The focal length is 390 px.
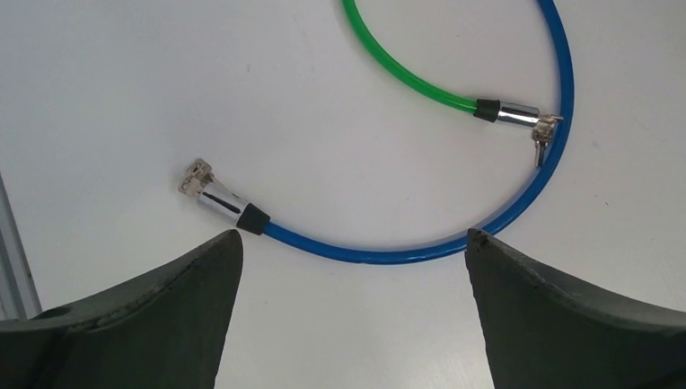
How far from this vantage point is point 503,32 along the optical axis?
15.09 inches

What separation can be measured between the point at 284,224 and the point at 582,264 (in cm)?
28.3

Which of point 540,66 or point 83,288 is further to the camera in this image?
point 540,66

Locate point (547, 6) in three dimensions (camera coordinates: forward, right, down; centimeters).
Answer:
(38.1, 20.8, -19.1)

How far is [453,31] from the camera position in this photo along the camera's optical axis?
382 mm

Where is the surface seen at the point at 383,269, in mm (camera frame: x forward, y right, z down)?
(352, 37, 68)

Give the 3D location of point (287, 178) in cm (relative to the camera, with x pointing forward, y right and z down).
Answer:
(36.2, -5.1, -1.5)

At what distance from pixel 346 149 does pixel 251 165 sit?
0.089 meters

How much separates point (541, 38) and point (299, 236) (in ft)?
1.031

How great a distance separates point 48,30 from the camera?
1.236 ft

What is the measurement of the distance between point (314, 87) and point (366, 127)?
6.3 cm

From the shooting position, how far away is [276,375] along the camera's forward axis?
1.115ft

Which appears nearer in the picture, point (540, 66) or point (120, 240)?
point (120, 240)

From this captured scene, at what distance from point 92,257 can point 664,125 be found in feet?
1.849

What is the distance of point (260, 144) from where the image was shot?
0.365 m

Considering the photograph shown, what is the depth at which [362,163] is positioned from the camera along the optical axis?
0.364 m

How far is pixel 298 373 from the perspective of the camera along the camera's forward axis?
34.0cm

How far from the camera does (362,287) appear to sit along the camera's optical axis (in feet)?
1.149

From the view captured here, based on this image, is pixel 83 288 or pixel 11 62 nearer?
pixel 83 288

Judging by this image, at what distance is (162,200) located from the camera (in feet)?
1.174

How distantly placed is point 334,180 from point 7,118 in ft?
1.011
